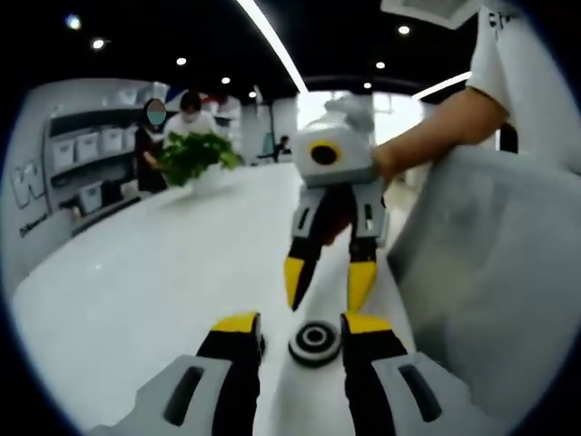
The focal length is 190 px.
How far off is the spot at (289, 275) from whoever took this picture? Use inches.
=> About 6.7 in from the camera.
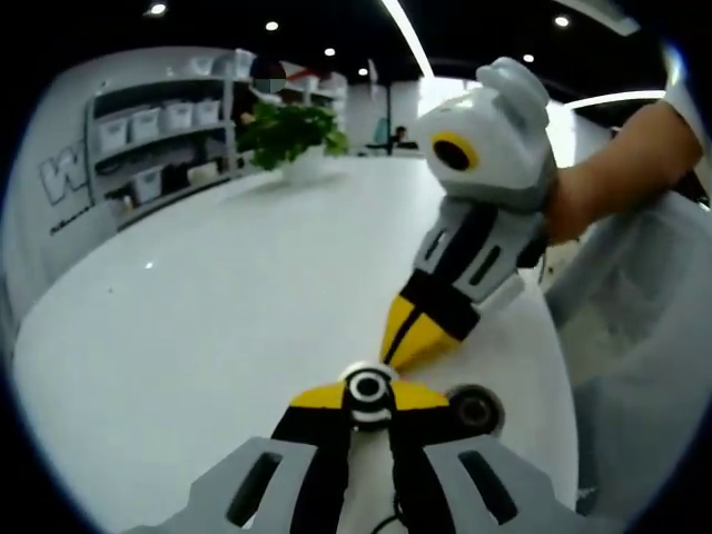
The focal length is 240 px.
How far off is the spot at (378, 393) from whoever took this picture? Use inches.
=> About 4.6 in from the camera.
